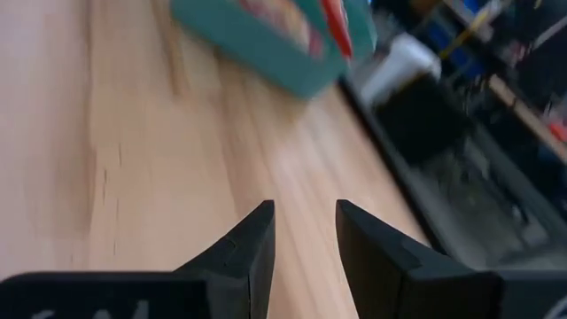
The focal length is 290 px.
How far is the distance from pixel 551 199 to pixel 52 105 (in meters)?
2.92

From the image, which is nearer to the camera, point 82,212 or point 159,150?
point 82,212

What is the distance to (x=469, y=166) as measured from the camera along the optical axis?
2546mm

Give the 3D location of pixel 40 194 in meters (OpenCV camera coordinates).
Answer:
(-0.153, 0.021, 0.181)

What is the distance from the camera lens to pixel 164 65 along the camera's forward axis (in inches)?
12.34

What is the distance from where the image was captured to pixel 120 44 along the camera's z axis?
29.4 cm

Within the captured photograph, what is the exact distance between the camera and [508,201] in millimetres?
2389

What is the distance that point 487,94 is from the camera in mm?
2254

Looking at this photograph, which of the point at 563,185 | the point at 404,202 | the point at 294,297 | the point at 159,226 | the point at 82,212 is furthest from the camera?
the point at 563,185

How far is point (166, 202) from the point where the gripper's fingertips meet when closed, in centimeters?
15.2

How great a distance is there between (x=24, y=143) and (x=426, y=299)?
9.77 inches

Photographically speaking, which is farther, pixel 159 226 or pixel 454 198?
pixel 454 198

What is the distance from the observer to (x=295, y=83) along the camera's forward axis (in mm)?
398

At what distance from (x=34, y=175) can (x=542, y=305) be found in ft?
0.80

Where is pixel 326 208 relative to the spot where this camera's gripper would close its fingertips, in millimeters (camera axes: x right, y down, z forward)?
(40, 34, 211)

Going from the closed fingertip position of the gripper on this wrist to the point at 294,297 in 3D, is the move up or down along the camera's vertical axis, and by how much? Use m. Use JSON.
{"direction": "down", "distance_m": 0.093}

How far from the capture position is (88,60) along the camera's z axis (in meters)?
0.26

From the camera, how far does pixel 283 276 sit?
241 millimetres

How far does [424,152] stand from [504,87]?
32.77 inches

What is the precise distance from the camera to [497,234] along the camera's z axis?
2.35 metres

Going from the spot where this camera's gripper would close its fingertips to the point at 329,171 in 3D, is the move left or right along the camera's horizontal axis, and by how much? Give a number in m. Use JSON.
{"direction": "right", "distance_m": 0.050}

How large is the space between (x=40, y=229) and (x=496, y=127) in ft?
9.20

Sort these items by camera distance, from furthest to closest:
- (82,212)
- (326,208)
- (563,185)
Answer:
(563,185)
(326,208)
(82,212)

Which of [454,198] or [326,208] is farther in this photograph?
[454,198]

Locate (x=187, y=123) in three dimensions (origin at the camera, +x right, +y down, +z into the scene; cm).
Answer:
(-9.2, -3.7, 28.2)

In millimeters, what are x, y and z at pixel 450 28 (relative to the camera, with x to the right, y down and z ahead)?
(2307, -1804, 3880)

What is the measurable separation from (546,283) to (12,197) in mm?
239
